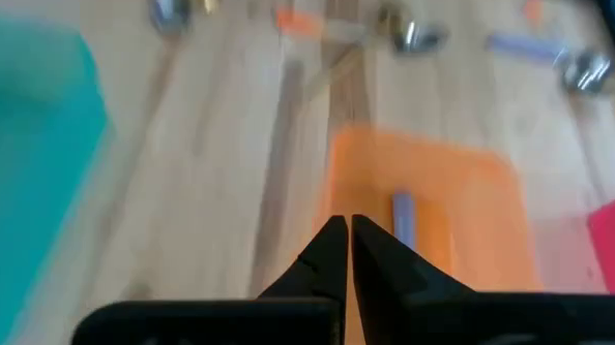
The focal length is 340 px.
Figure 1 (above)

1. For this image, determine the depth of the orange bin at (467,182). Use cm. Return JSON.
{"answer_cm": 24.1}
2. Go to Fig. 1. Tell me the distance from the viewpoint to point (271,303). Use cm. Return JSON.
{"answer_cm": 3.5}
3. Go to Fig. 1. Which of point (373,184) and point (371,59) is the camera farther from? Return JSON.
{"answer": "point (371,59)"}
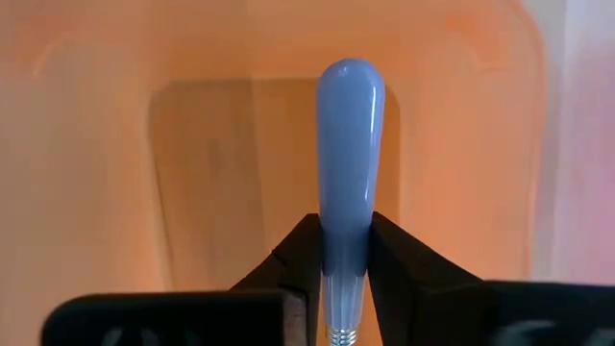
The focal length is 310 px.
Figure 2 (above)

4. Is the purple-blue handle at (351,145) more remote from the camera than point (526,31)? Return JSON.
{"answer": false}
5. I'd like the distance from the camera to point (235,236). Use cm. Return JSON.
{"answer_cm": 13.6}
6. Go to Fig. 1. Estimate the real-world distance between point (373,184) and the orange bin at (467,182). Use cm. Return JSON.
{"answer_cm": 6.8}
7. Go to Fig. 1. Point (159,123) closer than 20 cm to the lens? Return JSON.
{"answer": false}
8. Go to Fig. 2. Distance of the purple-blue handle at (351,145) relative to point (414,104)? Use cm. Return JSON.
{"answer_cm": 6.5}
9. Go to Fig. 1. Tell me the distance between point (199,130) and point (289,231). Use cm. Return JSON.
{"answer_cm": 10.4}
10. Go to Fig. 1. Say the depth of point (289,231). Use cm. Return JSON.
{"answer_cm": 24.1}
